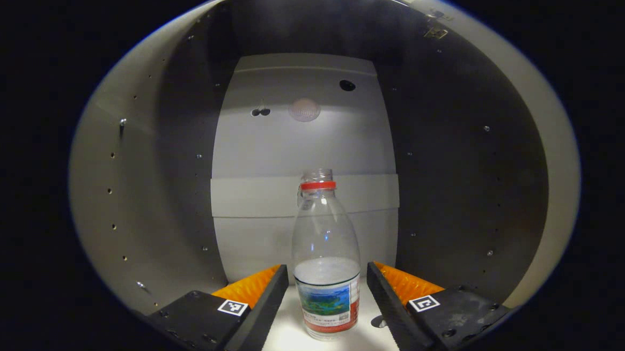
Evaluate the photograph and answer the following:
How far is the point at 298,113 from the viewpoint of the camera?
32.3 centimetres

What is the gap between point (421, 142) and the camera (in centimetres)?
24.1

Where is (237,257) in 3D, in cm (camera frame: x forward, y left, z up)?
(27.3, 14.6, -17.6)

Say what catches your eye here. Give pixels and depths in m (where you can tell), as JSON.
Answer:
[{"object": "cabinet", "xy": [303, 150], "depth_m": 0.312}, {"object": "uncapped water bottle", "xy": [326, 256]}]

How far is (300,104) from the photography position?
326 millimetres

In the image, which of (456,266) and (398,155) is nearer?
(456,266)

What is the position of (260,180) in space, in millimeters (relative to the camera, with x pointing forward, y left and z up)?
(291, 91, -9)

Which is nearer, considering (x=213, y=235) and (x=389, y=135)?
(x=213, y=235)

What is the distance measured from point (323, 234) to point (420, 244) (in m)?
0.22

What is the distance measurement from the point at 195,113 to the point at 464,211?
1.372 ft

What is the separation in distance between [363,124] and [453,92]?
0.20m

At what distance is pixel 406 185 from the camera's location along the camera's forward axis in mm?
293

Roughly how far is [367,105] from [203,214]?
409mm

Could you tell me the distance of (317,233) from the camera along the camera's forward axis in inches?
5.44

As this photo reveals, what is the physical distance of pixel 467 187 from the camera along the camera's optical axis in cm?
14.9

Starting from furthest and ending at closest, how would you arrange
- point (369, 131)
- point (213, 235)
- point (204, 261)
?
point (369, 131) → point (213, 235) → point (204, 261)

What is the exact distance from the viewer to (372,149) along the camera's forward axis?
0.33m

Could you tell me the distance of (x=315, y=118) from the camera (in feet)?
1.06
